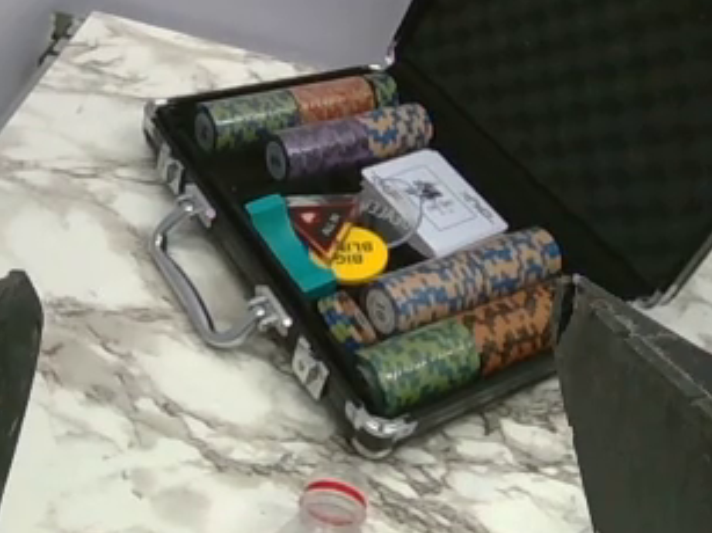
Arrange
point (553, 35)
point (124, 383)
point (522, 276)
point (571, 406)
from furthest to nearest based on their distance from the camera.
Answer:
point (553, 35), point (522, 276), point (124, 383), point (571, 406)

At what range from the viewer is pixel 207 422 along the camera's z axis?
496mm

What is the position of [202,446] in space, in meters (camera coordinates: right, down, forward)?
(-0.081, 0.094, 0.486)

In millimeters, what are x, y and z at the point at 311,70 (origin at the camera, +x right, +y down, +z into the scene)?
(-38, -170, 776)

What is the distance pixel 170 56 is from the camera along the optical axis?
739mm

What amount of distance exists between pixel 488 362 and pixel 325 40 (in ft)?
1.182

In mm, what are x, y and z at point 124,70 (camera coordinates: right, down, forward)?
(-185, -157, 710)

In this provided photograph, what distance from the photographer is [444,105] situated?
0.696 m

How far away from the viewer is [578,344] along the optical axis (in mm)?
139

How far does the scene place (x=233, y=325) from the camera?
543mm

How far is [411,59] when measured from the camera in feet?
2.374

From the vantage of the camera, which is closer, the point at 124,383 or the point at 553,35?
the point at 124,383

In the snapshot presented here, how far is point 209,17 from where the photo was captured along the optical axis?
766 mm

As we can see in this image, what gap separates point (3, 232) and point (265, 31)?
1.022 ft

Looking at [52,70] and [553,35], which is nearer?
[553,35]

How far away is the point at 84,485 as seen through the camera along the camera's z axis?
0.455 meters

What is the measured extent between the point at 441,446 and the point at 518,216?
0.612ft

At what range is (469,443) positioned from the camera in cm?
52.7

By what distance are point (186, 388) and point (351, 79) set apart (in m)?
0.289

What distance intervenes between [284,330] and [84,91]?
0.285m

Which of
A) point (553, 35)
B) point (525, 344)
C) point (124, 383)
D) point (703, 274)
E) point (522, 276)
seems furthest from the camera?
point (703, 274)

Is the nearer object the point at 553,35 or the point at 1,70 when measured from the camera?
the point at 553,35

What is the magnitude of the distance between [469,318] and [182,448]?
0.177 metres
